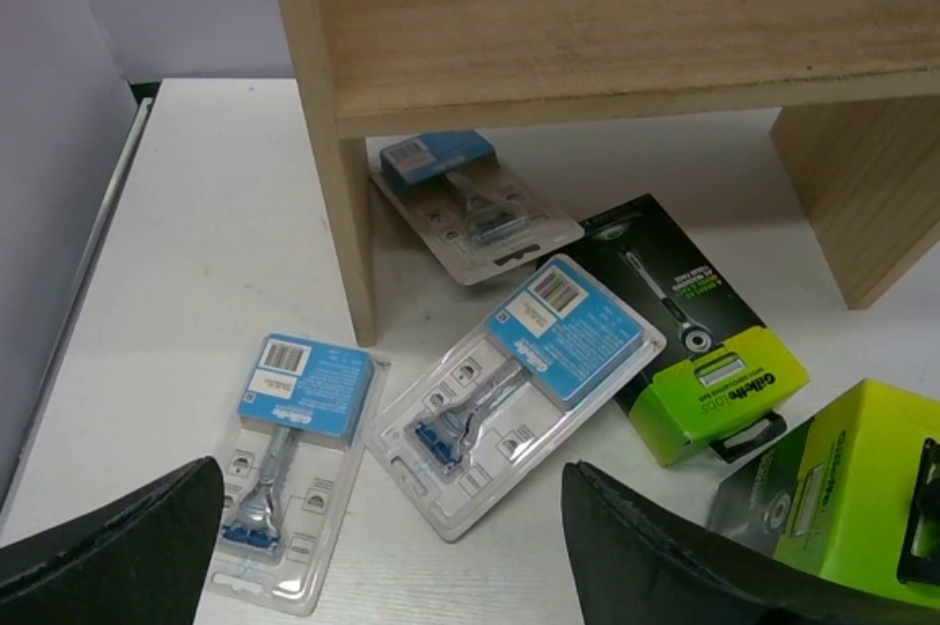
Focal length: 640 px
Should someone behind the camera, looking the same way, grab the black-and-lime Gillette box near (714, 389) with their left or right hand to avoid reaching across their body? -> right
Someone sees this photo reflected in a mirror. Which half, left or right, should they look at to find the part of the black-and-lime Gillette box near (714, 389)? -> left
